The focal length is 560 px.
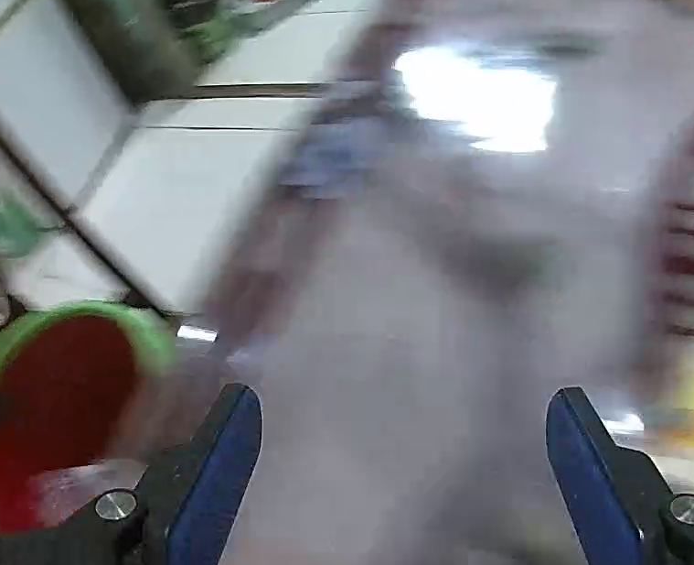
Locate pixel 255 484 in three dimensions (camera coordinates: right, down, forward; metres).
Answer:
(-0.043, 0.093, 0.246)

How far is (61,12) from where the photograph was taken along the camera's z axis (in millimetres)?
1387

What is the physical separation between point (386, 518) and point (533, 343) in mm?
101

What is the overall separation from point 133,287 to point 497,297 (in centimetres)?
53.7

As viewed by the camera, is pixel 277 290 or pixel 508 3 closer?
pixel 277 290

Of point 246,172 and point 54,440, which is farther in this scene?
point 246,172

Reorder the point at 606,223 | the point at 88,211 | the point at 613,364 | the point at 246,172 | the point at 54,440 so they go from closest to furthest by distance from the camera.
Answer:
the point at 613,364 → the point at 606,223 → the point at 54,440 → the point at 246,172 → the point at 88,211

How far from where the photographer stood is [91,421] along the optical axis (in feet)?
1.730

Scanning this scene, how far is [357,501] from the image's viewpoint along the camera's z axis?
23.0 centimetres

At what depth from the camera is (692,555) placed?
6.3 cm

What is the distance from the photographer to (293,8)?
187.0 centimetres

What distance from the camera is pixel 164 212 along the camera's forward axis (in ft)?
4.850

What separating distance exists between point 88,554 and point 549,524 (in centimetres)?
18.6

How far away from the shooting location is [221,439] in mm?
101

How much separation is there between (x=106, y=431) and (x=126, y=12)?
1.442 meters

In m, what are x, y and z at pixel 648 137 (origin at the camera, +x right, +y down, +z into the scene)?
(0.172, -0.082, 0.283)

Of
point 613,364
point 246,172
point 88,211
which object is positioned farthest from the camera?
point 88,211

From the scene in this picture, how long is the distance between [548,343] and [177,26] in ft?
5.849

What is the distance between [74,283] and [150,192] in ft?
1.115

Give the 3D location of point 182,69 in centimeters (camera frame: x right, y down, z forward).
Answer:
(-54.1, -67.5, 167.4)

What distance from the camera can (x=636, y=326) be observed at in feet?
0.763

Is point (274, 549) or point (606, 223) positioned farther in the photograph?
point (606, 223)

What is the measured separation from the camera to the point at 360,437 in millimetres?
245
